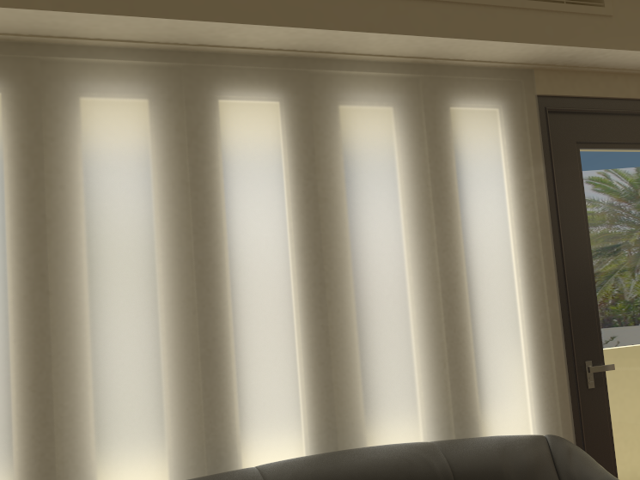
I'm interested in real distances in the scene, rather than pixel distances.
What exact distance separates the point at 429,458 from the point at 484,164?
141 centimetres

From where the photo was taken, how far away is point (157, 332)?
2984mm

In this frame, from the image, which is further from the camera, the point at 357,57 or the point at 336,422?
the point at 357,57

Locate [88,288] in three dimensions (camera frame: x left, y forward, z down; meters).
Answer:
(0.88, 2.92, 0.19)

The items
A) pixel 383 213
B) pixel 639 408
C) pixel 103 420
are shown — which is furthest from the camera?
pixel 639 408

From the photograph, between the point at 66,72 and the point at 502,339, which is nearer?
the point at 66,72

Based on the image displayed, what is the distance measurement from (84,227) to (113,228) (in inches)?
4.3

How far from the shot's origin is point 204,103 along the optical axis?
317 cm

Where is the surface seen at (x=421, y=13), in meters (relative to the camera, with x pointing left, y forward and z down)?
(-0.43, 3.25, -0.97)

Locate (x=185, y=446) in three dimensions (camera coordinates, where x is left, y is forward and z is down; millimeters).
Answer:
(522, 2959, 799)

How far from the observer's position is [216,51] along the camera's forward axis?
322 cm

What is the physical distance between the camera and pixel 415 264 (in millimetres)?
3390

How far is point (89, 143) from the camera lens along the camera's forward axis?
9.84 ft

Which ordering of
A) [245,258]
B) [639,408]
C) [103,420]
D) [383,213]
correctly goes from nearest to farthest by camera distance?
[103,420]
[245,258]
[383,213]
[639,408]

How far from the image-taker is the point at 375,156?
3399mm

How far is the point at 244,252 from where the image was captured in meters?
3.14

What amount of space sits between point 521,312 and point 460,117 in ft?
3.14

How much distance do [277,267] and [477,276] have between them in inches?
37.5

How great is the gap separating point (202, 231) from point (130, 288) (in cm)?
37

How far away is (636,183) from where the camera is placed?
395cm

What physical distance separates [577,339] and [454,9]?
5.48ft

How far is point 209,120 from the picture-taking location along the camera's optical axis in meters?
3.17
